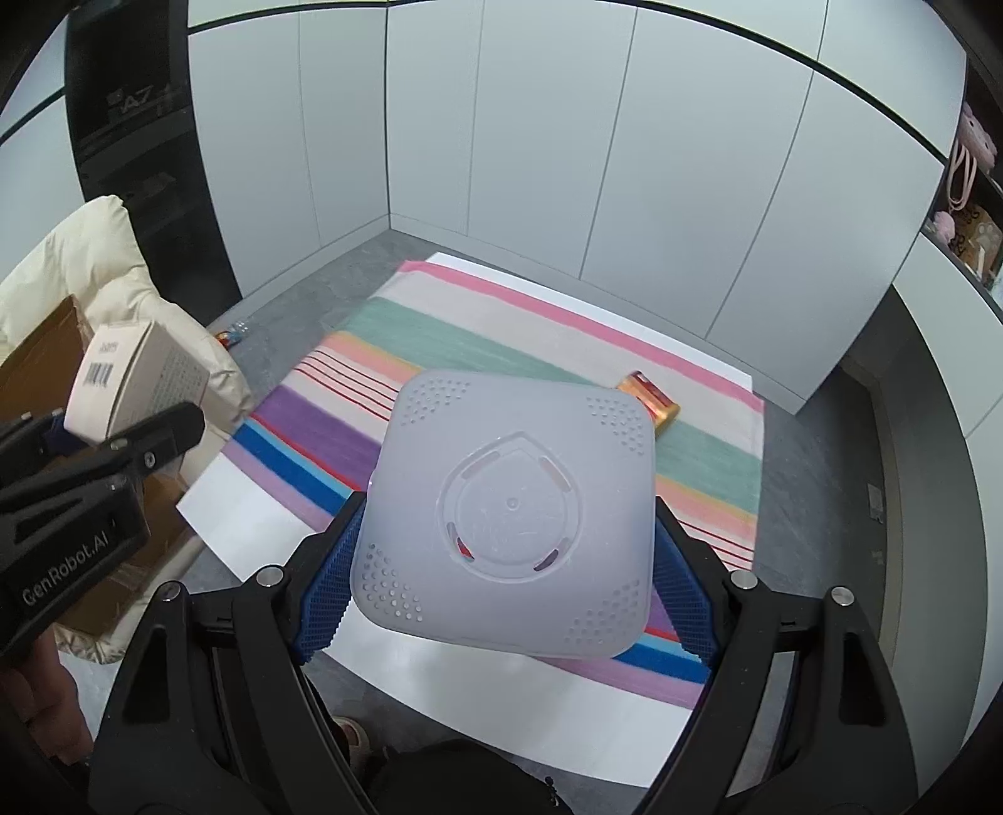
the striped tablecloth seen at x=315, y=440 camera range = 37.0 centimeters
